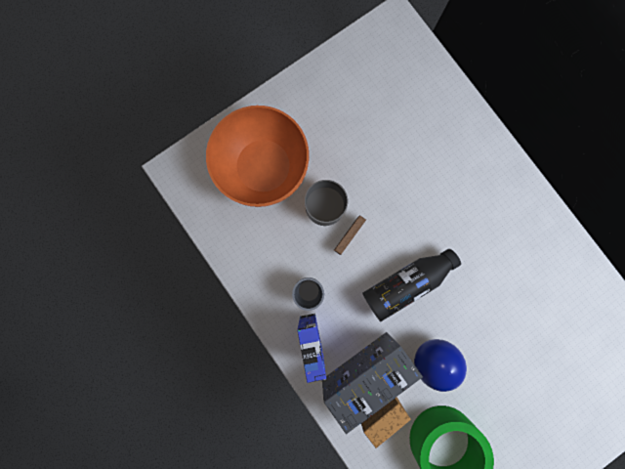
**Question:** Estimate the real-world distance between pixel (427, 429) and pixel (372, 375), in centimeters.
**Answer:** 12.6 centimeters

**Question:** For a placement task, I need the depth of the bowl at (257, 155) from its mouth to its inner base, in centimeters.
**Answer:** 5.1 centimeters

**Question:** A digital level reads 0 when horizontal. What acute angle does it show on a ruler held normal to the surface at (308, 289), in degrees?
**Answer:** 90°

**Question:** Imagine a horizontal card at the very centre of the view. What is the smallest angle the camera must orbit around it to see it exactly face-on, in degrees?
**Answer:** 4°

